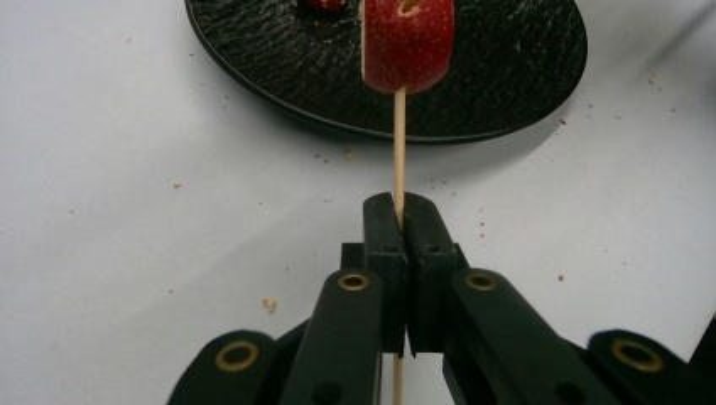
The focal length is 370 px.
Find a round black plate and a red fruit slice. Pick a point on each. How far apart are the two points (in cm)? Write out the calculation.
Round black plate: pixel (507, 68), depth ≈ 18.5 cm
Red fruit slice: pixel (407, 43), depth ≈ 8.7 cm
Offset in the image plane ≈ 7.0 cm
Depth offset = 18.5 − 8.7 = 9.8 cm
Distance = √(offset in the image plane² + depth offset²) = √(7.0² + 9.8²) = 12.0 cm
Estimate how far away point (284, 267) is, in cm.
13.5
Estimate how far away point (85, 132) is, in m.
0.153
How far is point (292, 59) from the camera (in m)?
0.169
